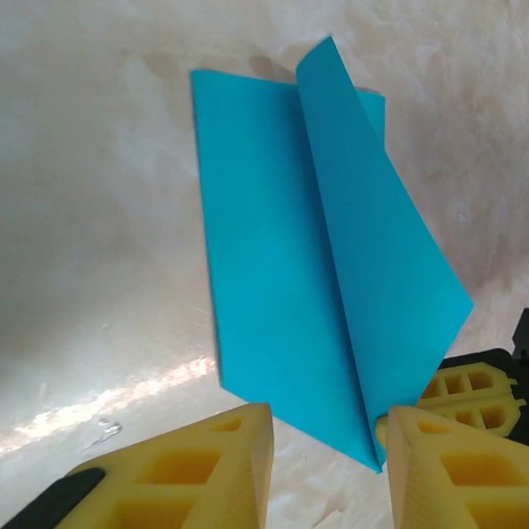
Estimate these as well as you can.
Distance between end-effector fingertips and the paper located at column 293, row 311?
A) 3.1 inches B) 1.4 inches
A
